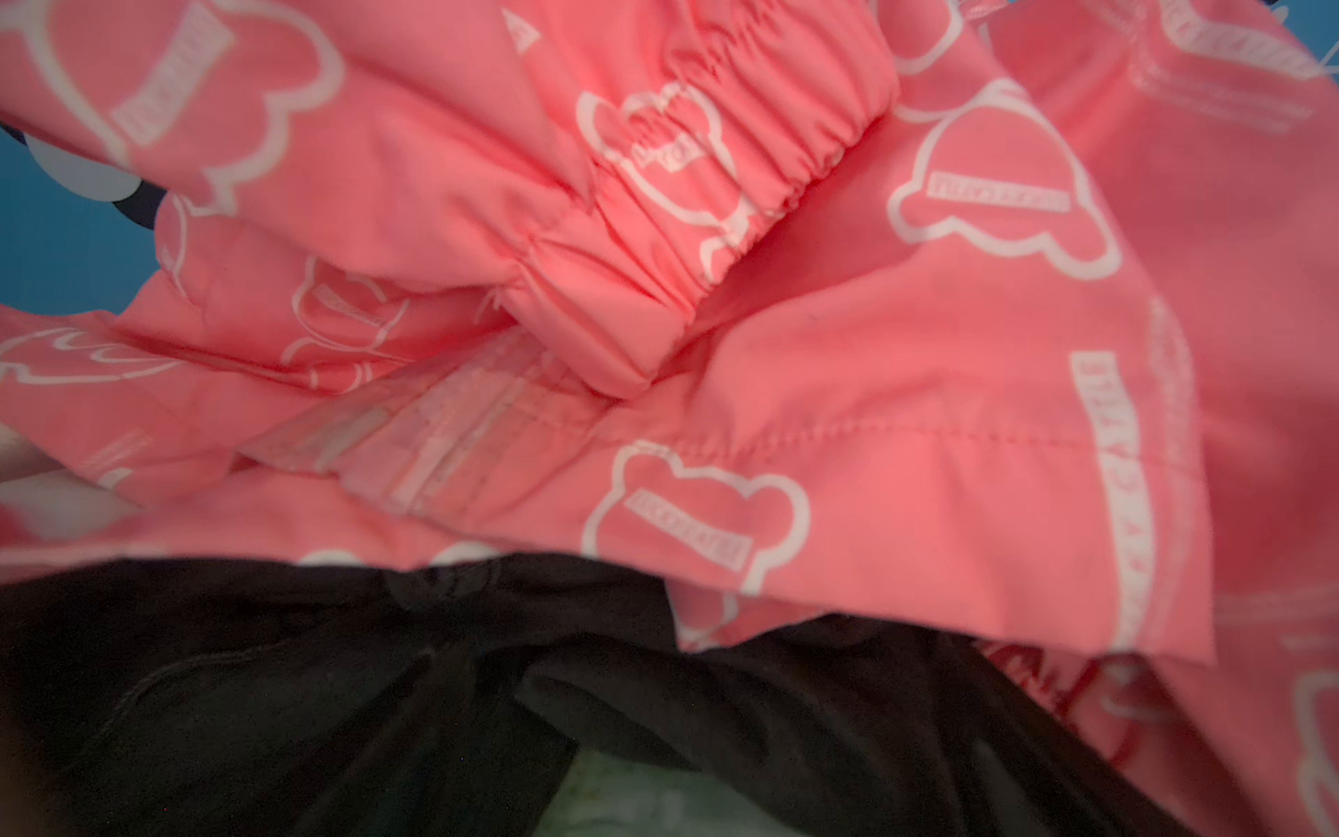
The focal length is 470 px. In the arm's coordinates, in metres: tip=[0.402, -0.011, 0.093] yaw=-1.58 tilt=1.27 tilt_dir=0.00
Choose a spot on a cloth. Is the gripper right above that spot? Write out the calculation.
Cloth: at (923, 385)
Where the gripper would land: (693, 659)
Offset right in the picture: about 0.037 m
Offset up in the picture: about 0.019 m
Picture right, in the arm's axes = (cos(yaw), sin(yaw)) = (cos(-1.58), sin(-1.58)) = (-0.009, -1.000)
Picture up, in the arm's axes = (-sin(yaw), cos(yaw)) = (1.000, -0.009)
Move = offset right * picture right + offset up * picture up = 0.037 * (-0.009, -1.000) + 0.019 * (1.000, -0.009) = (0.019, -0.037) m
Target = tip + move = (0.402, -0.011) + (0.019, -0.037) = (0.421, -0.048) m
Distance to move = sqrt(0.019^2 + (-0.037)^2) = 0.042 m
Lined up (within 0.02 m)? 0.042 >= 0.02, so no
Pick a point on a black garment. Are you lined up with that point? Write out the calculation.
Black garment: at (230, 695)
Where the gripper would land: (693, 659)
Offset right in the picture: about -0.124 m
Offset up in the picture: about 0.006 m, after correcting for the viewing angle (in raw pixels, the point is below the landing spot)
Picture right, in the arm's axes = (cos(yaw), sin(yaw)) = (cos(-1.58), sin(-1.58)) = (-0.009, -1.000)
Picture up, in the arm's axes = (-sin(yaw), cos(yaw)) = (1.000, -0.009)
Move = offset right * picture right + offset up * picture up = -0.124 * (-0.009, -1.000) + 0.006 * (1.000, -0.009) = (0.007, 0.124) m
Target = tip + move = (0.402, -0.011) + (0.007, 0.124) = (0.409, 0.113) m
Distance to move = sqrt(0.007^2 + 0.124^2) = 0.124 m
Lined up (within 0.02 m)? 0.124 >= 0.02, so no
